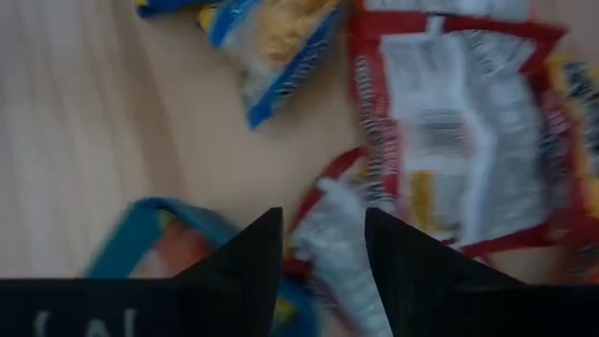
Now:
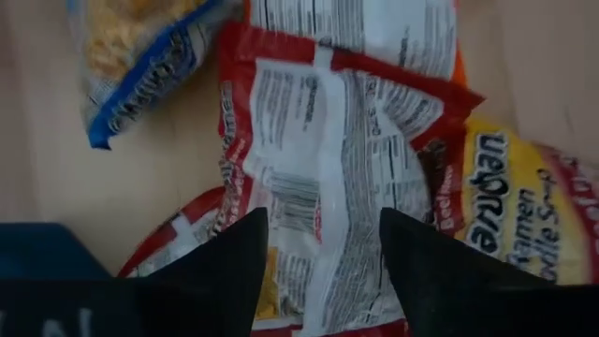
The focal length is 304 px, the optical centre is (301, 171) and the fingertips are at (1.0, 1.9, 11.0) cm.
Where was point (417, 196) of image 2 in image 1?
[533, 110]
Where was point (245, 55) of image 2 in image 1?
[371, 34]
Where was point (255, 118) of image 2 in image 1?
[392, 77]
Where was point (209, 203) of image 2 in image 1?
[345, 163]
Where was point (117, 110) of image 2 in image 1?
[278, 91]
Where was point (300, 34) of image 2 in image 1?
[411, 10]
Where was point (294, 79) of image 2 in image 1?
[412, 45]
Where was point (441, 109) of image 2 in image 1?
[533, 45]
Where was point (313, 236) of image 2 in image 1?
[462, 152]
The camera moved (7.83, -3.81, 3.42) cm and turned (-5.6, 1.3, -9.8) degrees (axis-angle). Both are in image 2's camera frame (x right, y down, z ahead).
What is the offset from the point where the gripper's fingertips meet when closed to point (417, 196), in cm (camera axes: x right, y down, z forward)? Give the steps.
Match in image 1: (533, 110)
Lens distortion: small
With the camera's turn undone = (533, 110) rotated by (5.6, -1.3, 9.8) degrees = (536, 120)
Parallax in x = 536 - 417 = 119 px
Pixels from centre = 536 - 301 = 235 px
Depth = (focal length · move right - pixels from centre · move ahead) / parallax = (304 · 7.83 - 235 · 3.42) / 119 = (2380.32 - 803.7) / 119 = 1576.62 / 119 = 13.2 cm
Right of the camera = (x - centre x) · depth / focal length = (417 - 301) · 13.2 / 304 = 5.0 cm
Down from the camera = (y - centre y) · depth / focal length = (196 - 171) · 13.2 / 304 = 1.1 cm
From the fingertips = (right, down, depth) - fingertips = (5.0, 1.1, 13.2) - (1.0, 1.9, 11.0) = (4.0, -0.8, 2.2) cm
Would closing now pinch that exact spot? no
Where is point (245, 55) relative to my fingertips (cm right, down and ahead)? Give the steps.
Match in image 1: (371, 34)
Lens distortion: small
With the camera's turn undone = (371, 34) rotated by (5.6, -1.3, 9.8) degrees = (393, 12)
Parallax in x = 393 - 245 = 148 px
Pixels from centre = 393 - 301 = 92 px
Depth = (focal length · move right - pixels from centre · move ahead) / parallax = (304 · 7.83 - 92 · 3.42) / 148 = (2380.32 - 314.64) / 148 = 2065.68 / 148 = 14.0 cm
Right of the camera = (x - centre x) · depth / focal length = (245 - 301) · 14.0 / 304 = -2.6 cm
Down from the camera = (y - centre y) · depth / focal length = (55 - 171) · 14.0 / 304 = -5.3 cm
From the fingertips = (right, down, depth) - fingertips = (-2.6, -5.3, 14.0) - (1.0, 1.9, 11.0) = (-3.6, -7.2, 3.0) cm
Would closing now pinch that exact spot? no
